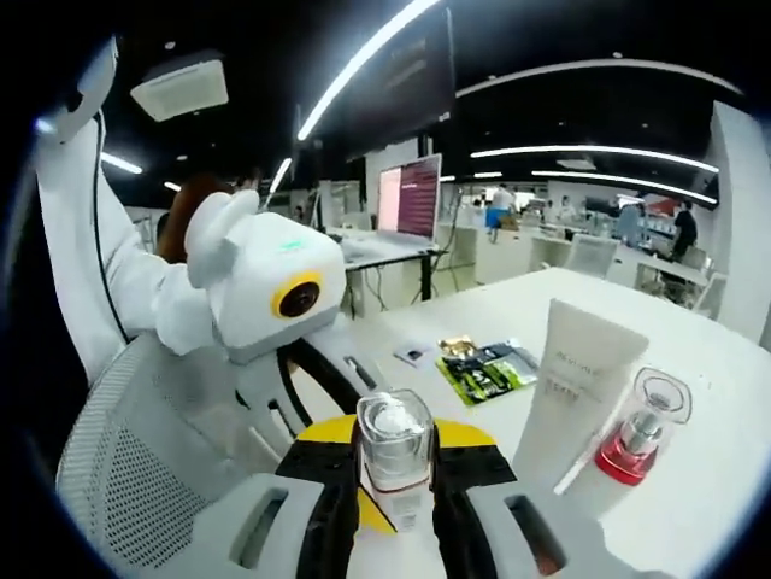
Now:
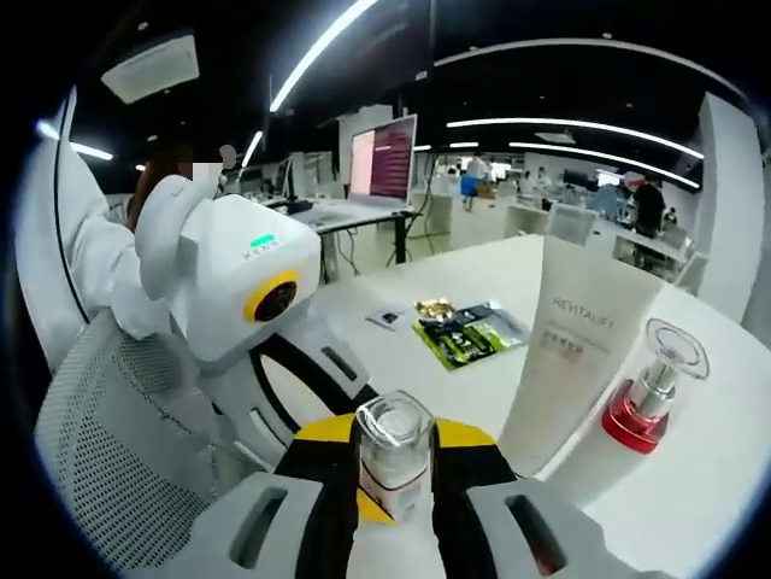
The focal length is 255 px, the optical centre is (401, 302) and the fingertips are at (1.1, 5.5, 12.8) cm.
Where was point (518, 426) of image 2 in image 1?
[524, 461]
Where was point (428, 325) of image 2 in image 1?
[450, 362]
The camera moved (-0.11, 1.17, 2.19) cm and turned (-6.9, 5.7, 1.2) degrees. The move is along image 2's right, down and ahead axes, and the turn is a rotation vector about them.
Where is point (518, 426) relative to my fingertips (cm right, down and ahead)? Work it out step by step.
Same point in image 1: (524, 461)
Lens distortion: too large to triangulate
Depth by eye ≈ 13.5 cm
Right of the camera ≈ 7.4 cm
Down from the camera ≈ 7.8 cm
From the fingertips = (right, down, depth) - fingertips = (7.4, 7.8, 13.5) - (1.1, 5.5, 12.8) = (6.3, 2.3, 0.7) cm
Between the fingers? no
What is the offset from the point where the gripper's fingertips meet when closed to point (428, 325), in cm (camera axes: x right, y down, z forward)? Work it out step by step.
Same point in image 1: (450, 362)
Lens distortion: small
Without the rotation = (450, 362) rotated by (6.9, -5.7, -1.2) degrees = (424, 329)
Parallax in x = 424 - 428 = -4 px, too small to triangulate
Depth by eye ≈ 38.2 cm
Right of the camera = (x - centre x) × depth / focal length = (428 - 401) × 38.2 / 255 = 4.0 cm
Down from the camera = (y - centre y) × depth / focal length = (325 - 302) × 38.2 / 255 = 3.4 cm
From the fingertips = (right, down, depth) - fingertips = (4.0, 3.4, 38.2) - (1.1, 5.5, 12.8) = (2.9, -2.1, 25.4) cm
Between the fingers? no
